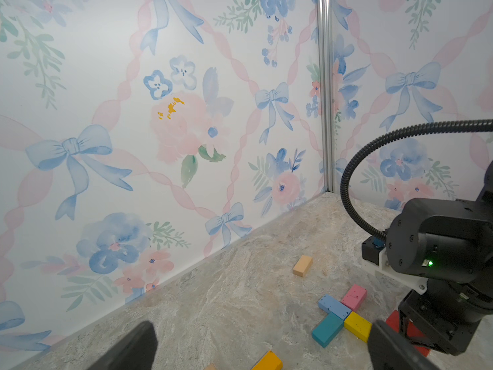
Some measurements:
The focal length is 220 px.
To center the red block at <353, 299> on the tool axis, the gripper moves 182 mm right and 282 mm down.
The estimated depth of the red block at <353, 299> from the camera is 455 mm.
